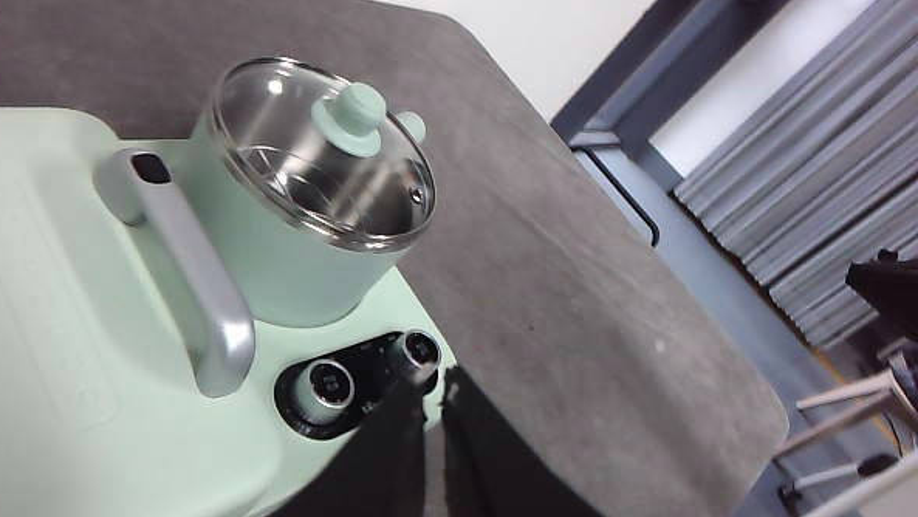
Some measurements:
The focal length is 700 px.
If you push the knob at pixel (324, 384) sideways from its right side, as seen from the camera, does it move away from the gripper or toward the gripper?
away from the gripper
If the camera panned right, would the lid's distance from the centre of the view grow?
yes
If the gripper must move away from the knob, should it shift right or left in this view?
right
